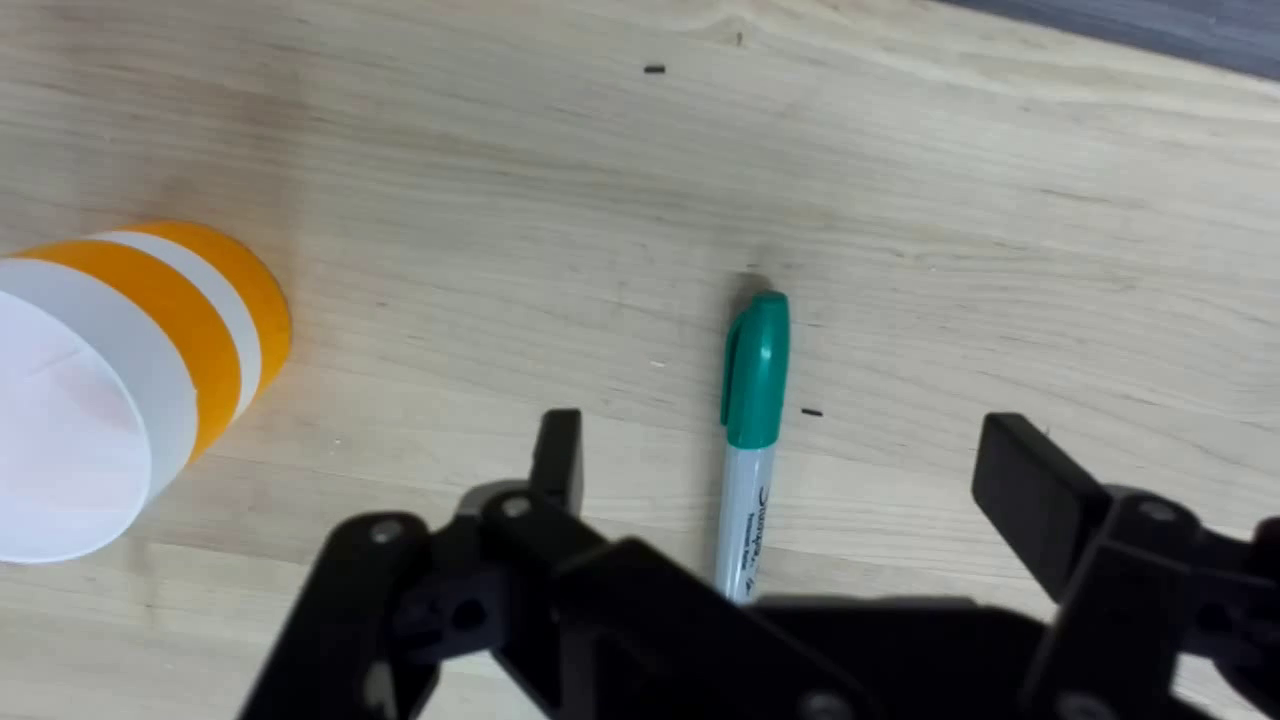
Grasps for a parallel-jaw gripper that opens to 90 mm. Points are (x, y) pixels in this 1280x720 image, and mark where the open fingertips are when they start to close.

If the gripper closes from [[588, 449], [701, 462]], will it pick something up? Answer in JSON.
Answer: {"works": false, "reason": "misses"}

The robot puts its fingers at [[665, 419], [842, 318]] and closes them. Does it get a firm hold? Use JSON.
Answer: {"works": true}

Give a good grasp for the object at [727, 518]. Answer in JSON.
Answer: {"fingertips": [[685, 443], [800, 448]]}

